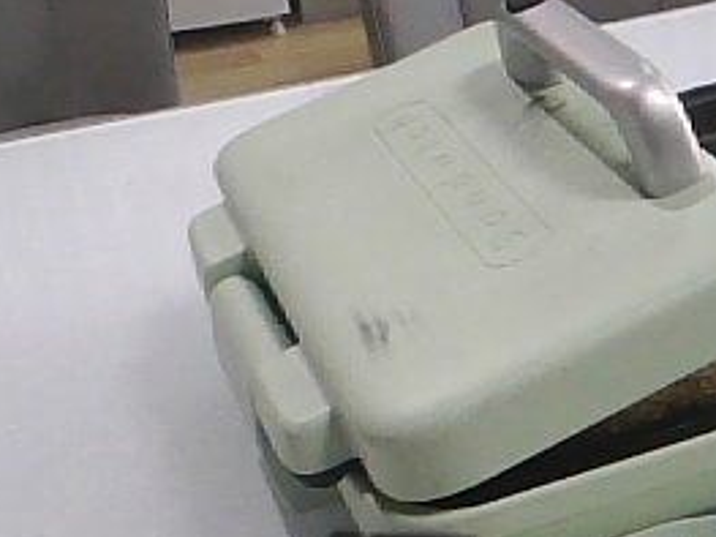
Check if the spot at pixel (714, 489) is closer to camera than the spot at pixel (284, 222).
yes

quick check: the spot at pixel (567, 104) or the spot at pixel (600, 467) closer to cam?
When the spot at pixel (567, 104) and the spot at pixel (600, 467) are compared by distance to the camera, the closer is the spot at pixel (600, 467).

From the viewpoint of this shot, is the spot at pixel (104, 475) under 40 cm away?
no

From this vantage point, how far off is the spot at pixel (317, 162)?
The spot at pixel (317, 162) sits 57.5 cm from the camera.

What's the distance to the spot at pixel (529, 20) from the camera position?
The camera is separated from the spot at pixel (529, 20) by 53.1 cm.

